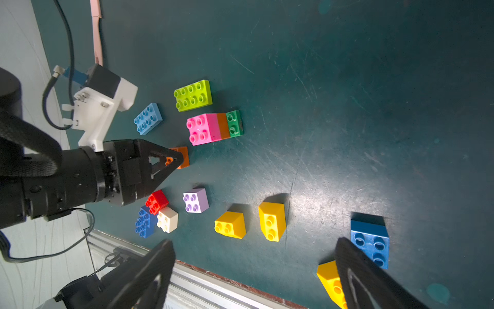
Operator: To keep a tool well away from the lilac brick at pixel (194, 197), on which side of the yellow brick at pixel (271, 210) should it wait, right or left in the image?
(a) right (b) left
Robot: a
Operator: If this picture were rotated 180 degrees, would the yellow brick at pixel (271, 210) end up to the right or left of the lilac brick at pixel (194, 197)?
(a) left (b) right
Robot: a
